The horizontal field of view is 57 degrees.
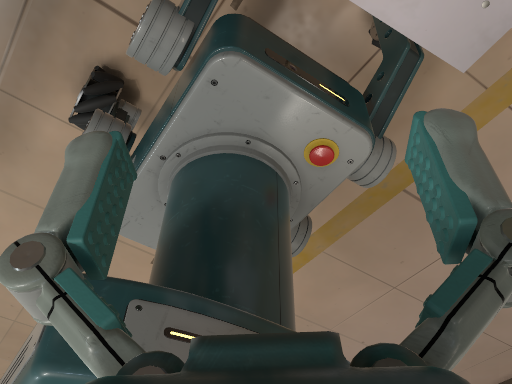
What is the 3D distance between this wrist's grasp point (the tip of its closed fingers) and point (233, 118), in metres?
0.49

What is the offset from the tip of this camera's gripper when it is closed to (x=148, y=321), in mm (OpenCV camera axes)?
(-75, 100, 199)

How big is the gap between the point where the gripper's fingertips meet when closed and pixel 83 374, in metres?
0.23

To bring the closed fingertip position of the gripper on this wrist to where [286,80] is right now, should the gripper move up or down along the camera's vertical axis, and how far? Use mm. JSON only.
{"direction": "up", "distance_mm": 124}

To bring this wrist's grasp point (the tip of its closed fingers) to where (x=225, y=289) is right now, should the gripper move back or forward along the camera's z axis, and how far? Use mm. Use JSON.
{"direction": "forward", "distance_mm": 338}

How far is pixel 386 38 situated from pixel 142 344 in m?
0.66

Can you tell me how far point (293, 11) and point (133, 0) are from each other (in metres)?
0.33

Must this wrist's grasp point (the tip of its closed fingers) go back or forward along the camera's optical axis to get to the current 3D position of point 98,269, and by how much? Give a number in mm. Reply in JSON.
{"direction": "back", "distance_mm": 19}

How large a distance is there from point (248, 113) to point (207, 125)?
0.185ft

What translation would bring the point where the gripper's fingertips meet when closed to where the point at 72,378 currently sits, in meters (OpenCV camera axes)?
(-0.113, 0.124, 0.163)

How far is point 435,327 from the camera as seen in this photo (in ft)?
0.26

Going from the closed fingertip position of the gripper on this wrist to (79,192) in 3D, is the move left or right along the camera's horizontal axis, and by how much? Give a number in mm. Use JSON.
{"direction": "left", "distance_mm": 40}

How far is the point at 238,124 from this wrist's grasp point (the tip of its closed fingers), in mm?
495

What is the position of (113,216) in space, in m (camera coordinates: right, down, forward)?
(-0.033, 0.006, 0.109)

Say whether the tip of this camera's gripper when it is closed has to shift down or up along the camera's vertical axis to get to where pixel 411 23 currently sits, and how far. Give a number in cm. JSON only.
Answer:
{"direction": "up", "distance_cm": 16.4}

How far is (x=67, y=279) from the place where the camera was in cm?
8.7

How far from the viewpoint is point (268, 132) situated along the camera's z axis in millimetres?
616

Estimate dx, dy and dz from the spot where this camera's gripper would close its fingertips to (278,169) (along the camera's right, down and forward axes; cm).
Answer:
(2.8, -1.8, 51.5)

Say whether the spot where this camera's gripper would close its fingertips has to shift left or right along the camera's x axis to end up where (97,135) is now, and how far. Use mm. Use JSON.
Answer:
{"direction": "left", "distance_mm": 41}

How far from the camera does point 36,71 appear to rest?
1070mm
